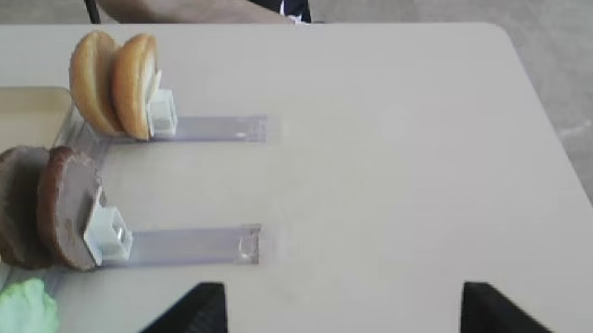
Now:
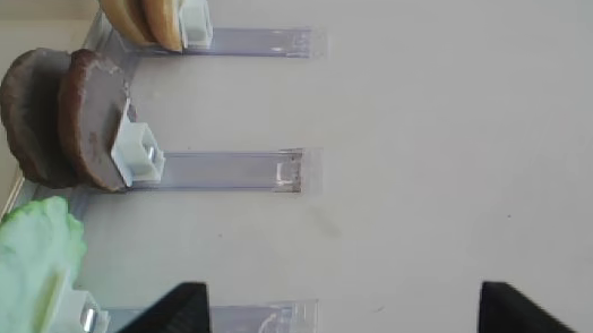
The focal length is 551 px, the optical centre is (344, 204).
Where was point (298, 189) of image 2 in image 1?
[256, 261]
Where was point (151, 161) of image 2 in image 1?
[119, 241]
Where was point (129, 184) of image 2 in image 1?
[99, 262]
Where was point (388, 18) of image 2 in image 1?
[336, 104]
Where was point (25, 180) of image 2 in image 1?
[2, 264]
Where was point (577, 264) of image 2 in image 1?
hidden
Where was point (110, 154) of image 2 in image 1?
[82, 237]
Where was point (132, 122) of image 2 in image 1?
[104, 207]
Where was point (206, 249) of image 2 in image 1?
hidden
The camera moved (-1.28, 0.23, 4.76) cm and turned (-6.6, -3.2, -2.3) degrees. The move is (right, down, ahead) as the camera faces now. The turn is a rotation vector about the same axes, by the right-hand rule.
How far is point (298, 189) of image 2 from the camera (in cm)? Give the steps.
Same point in image 1: (256, 261)
Lens distortion: small
Without the rotation = (256, 261) rotated by (6.6, 3.2, 2.3) degrees = (287, 194)
Parallax in x = 287 - 298 = -11 px
Pixels from centre = 287 - 344 = -57 px
Depth = (focal length · move right - pixels from centre · move ahead) / parallax = (551 · (-1.28) - (-57) · 4.76) / (-11) = (-705.28 - (-271.32)) / (-11) = -433.96 / (-11) = 39.5 cm
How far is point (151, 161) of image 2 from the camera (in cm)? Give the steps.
Same point in image 1: (119, 241)
Lens distortion: small
Without the rotation = (119, 241) rotated by (6.6, 3.2, 2.3) degrees = (154, 169)
Parallax in y = 169 - 161 = 8 px, too small to triangulate
Estimated depth ≈ 38.6 cm
